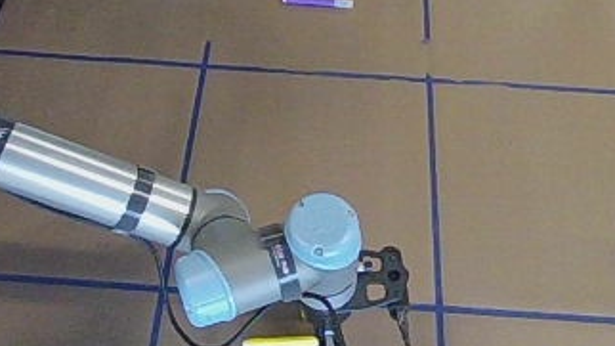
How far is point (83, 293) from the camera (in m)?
1.020
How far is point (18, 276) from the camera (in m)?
1.034
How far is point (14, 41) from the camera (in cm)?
128.2
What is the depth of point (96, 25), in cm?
130.8
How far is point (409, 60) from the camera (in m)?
1.264
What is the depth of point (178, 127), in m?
1.184
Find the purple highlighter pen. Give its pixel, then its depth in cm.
(337, 2), 133.8 cm
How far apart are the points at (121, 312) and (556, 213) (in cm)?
67.0
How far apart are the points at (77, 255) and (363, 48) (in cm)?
59.7
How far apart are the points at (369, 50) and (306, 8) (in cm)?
15.2
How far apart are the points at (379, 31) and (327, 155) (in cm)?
28.3
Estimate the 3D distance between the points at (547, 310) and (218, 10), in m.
0.760
